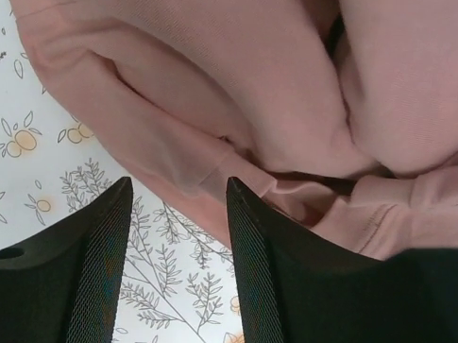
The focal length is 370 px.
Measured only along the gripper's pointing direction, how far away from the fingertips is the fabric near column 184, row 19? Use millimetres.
approximately 24 mm
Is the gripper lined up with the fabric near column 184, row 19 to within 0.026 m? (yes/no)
no
